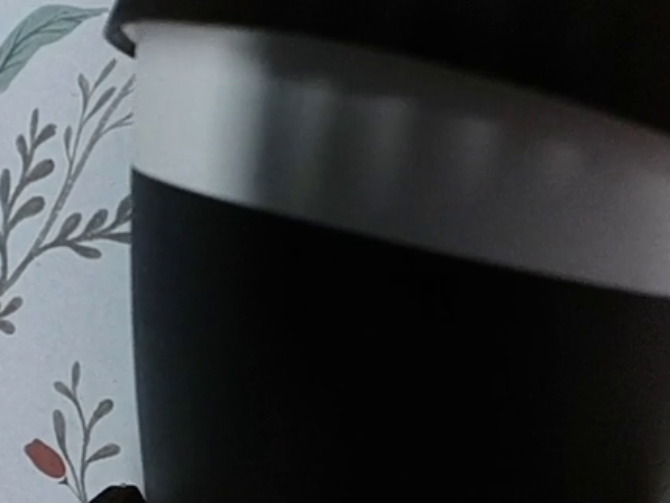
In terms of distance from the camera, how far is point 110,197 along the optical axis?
3.89 inches

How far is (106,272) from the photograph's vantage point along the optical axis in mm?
100

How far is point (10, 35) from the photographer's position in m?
0.09

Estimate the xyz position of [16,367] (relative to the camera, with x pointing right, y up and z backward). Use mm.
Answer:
(-68, -25, -97)

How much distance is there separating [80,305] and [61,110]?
40 millimetres

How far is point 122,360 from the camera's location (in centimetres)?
10.2

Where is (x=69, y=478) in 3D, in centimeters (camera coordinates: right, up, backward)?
(-5.9, -5.1, -10.2)

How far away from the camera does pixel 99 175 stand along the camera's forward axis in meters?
0.10

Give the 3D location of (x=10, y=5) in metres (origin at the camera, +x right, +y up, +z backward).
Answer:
(-0.069, 0.052, -0.090)

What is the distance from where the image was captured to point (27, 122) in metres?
0.09

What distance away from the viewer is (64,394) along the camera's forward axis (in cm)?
10.0

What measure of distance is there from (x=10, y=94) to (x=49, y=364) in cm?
5.7

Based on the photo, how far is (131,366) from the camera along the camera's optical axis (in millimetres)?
103

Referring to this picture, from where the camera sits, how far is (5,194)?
9.4cm
